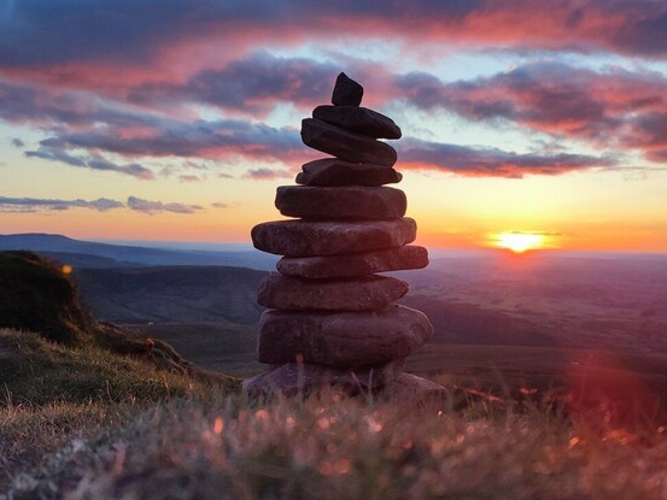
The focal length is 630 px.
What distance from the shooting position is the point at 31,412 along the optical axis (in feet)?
35.9

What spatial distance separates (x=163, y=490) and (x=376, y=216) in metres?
12.8

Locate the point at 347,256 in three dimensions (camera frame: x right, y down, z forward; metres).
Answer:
(0.35, 0.15, 15.73)

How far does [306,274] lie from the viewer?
1557cm

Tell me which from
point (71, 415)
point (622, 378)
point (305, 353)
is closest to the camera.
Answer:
point (71, 415)

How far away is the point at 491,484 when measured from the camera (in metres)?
3.82

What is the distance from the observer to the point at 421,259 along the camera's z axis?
1737 cm

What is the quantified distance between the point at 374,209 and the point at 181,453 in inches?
484

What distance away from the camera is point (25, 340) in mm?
21559

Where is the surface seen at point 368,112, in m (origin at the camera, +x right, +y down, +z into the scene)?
(0.90, -3.59, 16.61)

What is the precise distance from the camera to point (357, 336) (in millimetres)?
15034

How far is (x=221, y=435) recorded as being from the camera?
4379 mm

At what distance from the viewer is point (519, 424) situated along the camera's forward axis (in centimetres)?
565

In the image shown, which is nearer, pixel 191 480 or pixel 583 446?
pixel 191 480

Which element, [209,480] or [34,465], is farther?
[34,465]

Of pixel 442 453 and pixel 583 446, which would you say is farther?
pixel 583 446

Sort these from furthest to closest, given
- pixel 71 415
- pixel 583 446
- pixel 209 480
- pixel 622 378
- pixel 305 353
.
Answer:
pixel 622 378
pixel 305 353
pixel 71 415
pixel 583 446
pixel 209 480

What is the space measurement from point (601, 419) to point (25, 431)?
24.8 ft

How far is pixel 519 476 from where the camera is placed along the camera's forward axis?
155 inches

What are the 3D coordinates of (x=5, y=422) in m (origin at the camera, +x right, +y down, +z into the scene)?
(-5.31, 2.79, 9.95)

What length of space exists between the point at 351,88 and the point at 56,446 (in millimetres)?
12312

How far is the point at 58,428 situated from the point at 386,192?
9.88m

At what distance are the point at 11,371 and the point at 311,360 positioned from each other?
9785 millimetres
